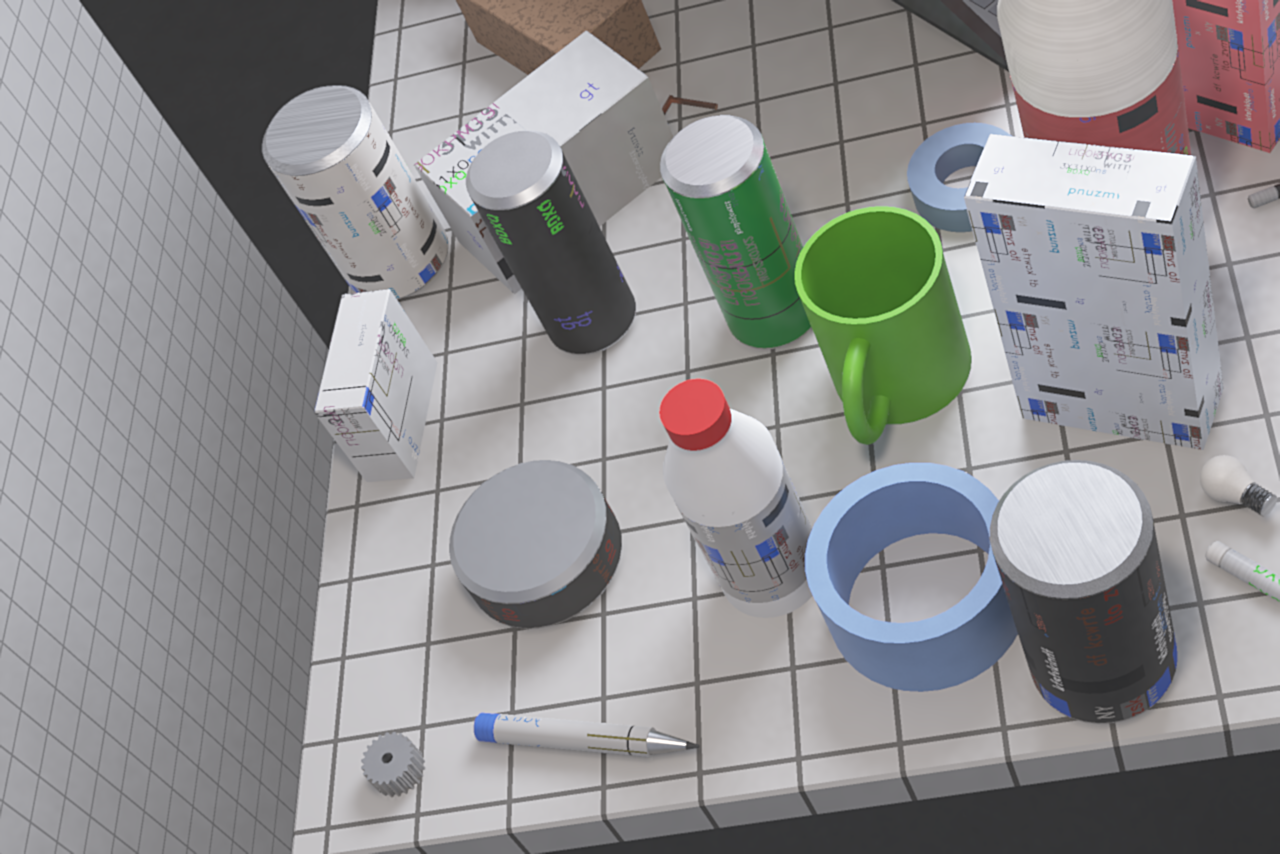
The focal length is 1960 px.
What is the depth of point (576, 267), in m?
1.033
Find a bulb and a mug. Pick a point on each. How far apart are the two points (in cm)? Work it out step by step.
Bulb: pixel (1235, 485), depth ~ 90.2 cm
Mug: pixel (896, 345), depth ~ 94.9 cm
Gap across the image ~ 16.4 cm
Depth gap = 94.9 - 90.2 = 4.7 cm
Distance = sqrt(gap across the image**2 + depth gap**2) = sqrt(16.4**2 + 4.7**2) = 17.1 cm
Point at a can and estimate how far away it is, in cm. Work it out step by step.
Pixel: (1086, 589)
Opposite edges: (1010, 607), (1163, 576)
Size in the image = sqrt((1163 - 1010)**2 + (607 - 576)**2) = 156 px
Real size ~ 6.3 cm
Distance from the camera = focal length * real size / size in the image = 1960 * 6.3 / 156 = 79.2 cm
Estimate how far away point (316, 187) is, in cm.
107.8
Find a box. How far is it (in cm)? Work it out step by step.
Pixel: (376, 386)
Opposite edges: (359, 470), (394, 296)
Size in the image = sqrt((394 - 359)**2 + (470 - 296)**2) = 177 px
Real size ~ 9.7 cm
Distance from the camera = focal length * real size / size in the image = 1960 * 9.7 / 177 = 107.4 cm
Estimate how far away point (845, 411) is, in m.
0.941
